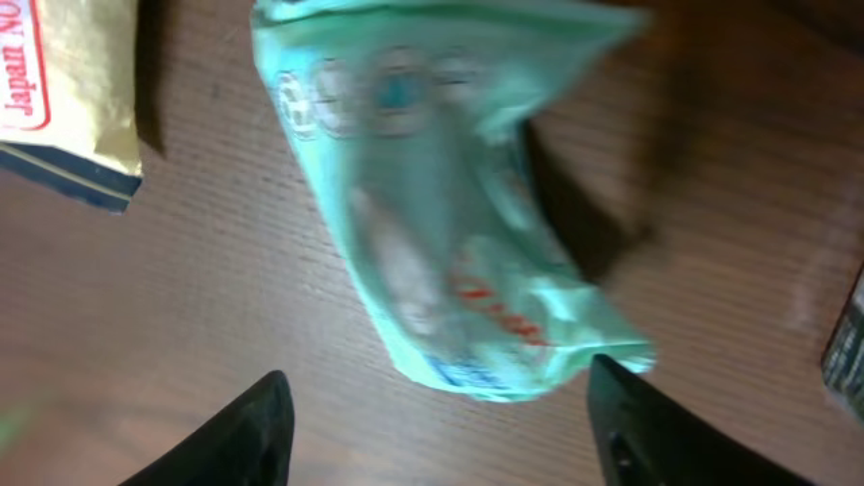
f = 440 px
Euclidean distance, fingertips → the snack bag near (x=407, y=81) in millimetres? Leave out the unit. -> 66
